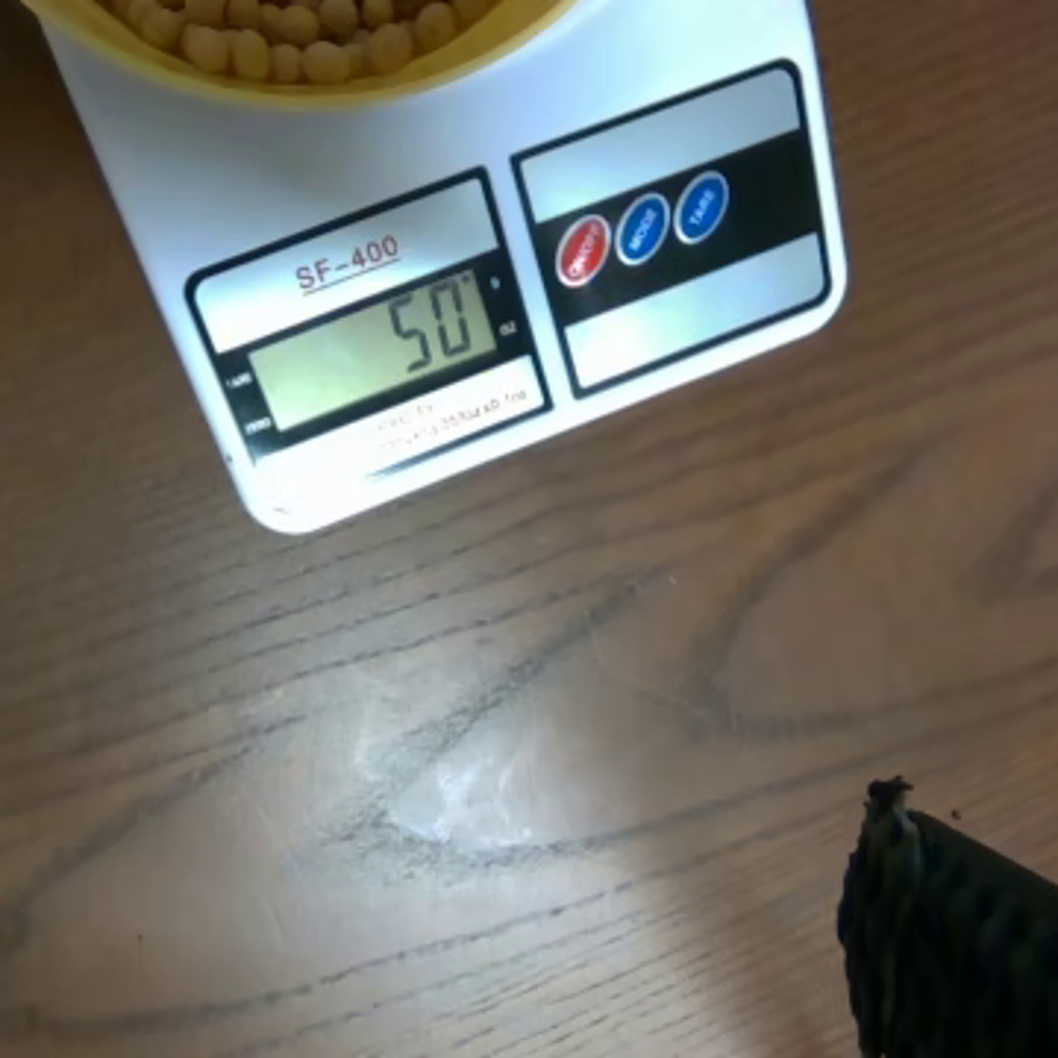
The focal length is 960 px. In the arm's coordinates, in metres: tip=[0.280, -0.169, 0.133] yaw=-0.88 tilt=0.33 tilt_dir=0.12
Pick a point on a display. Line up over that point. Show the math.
Display: pixel (418, 333)
Going straight down, the gripper lands at: (291, 566)
Gap right in the picture ~ 0.027 m
Gap up in the picture ~ 0.056 m
Picture right, in the arm's axes = (cos(yaw), sin(yaw)) = (cos(-0.88), sin(-0.88)) = (0.637, -0.771)
Picture up, in the arm's axes = (-sin(yaw), cos(yaw)) = (0.771, 0.637)
Move = gap right * picture right + gap up * picture up = 0.027 * (0.637, -0.771) + 0.056 * (0.771, 0.637) = (0.060, 0.015) m
New position = tip + move = (0.280, -0.169) + (0.060, 0.015) = (0.340, -0.154) m
Length of the move = sqrt(0.060**2 + 0.015**2) = 0.062 m
Lined up before moving (within 0.02 m)? 0.062 >= 0.02, so no
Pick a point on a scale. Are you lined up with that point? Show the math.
Scale: pixel (465, 263)
Going straight down, the gripper lands at: (291, 566)
Gap right in the picture ~ 0.036 m
Gap up in the picture ~ 0.070 m
Picture right, in the arm's axes = (cos(yaw), sin(yaw)) = (cos(-0.88), sin(-0.88)) = (0.637, -0.771)
Picture up, in the arm's axes = (-sin(yaw), cos(yaw)) = (0.771, 0.637)
Move = gap right * picture right + gap up * picture up = 0.036 * (0.637, -0.771) + 0.070 * (0.771, 0.637) = (0.077, 0.017) m
New position = tip + move = (0.280, -0.169) + (0.077, 0.017) = (0.357, -0.152) m
Length of the move = sqrt(0.077**2 + 0.017**2) = 0.079 m
Lined up (within 0.02 m)? 0.079 >= 0.02, so no
